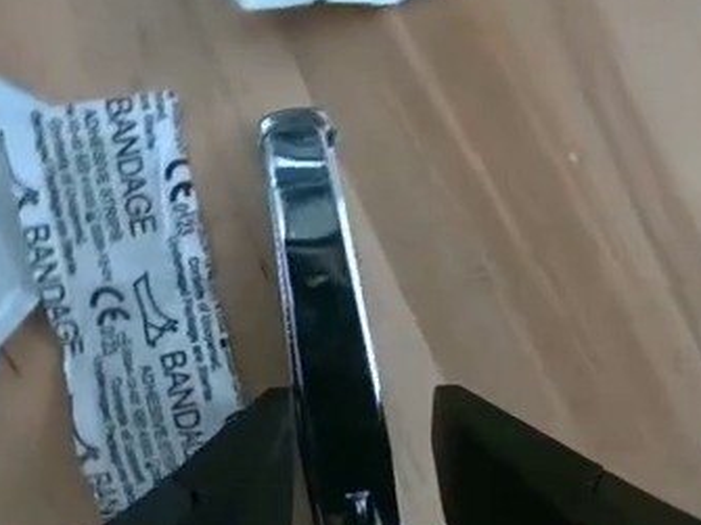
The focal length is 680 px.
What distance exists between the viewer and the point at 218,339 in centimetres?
11.3

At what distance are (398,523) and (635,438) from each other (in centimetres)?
4.8

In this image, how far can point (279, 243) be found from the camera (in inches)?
4.32

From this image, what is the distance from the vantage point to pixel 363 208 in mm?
119

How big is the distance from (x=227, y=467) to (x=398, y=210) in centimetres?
6.0

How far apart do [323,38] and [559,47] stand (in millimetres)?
42

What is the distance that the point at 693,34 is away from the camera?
0.13 metres

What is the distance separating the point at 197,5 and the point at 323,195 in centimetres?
4.0

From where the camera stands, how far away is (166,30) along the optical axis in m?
0.12

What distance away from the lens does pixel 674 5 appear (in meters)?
0.13

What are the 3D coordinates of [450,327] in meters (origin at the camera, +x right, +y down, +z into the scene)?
(0.017, 0.011, 0.120)

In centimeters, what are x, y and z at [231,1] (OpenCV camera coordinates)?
(-2.1, -4.5, 11.7)

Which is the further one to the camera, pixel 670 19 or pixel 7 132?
pixel 670 19

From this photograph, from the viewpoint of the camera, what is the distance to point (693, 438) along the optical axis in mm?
125

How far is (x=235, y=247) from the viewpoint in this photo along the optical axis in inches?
4.55
